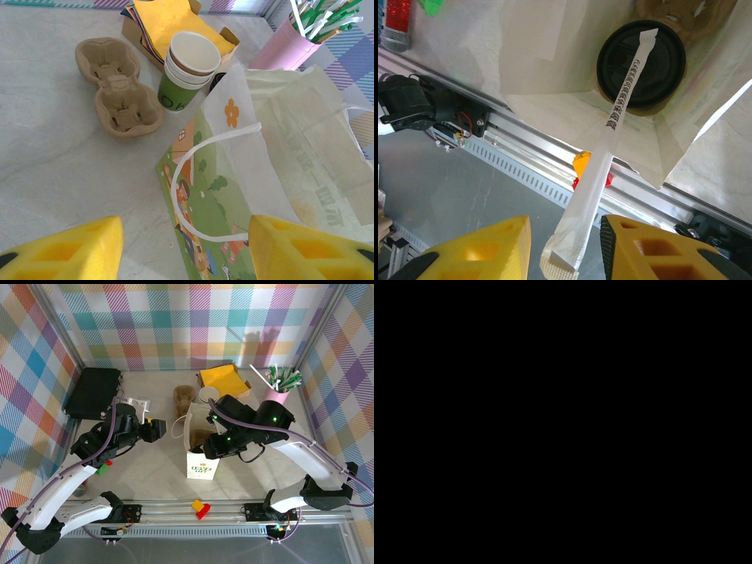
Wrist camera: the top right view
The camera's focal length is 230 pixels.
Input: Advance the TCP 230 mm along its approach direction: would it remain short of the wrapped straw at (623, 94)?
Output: nope
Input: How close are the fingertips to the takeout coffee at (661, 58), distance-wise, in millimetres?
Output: 197 mm
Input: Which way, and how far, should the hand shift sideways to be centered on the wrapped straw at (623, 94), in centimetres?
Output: 4.2 cm right
